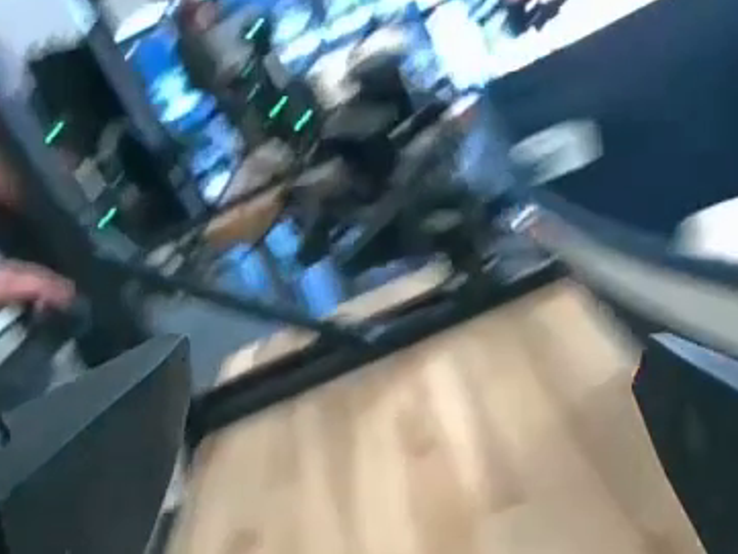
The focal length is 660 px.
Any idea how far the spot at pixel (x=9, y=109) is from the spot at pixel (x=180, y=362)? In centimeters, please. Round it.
66 centimeters
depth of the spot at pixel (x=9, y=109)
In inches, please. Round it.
26 inches
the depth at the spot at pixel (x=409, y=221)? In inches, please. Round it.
22 inches
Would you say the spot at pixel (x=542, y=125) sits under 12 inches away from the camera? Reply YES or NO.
NO
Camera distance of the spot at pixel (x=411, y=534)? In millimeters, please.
509 millimeters
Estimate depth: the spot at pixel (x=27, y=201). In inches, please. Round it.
26 inches
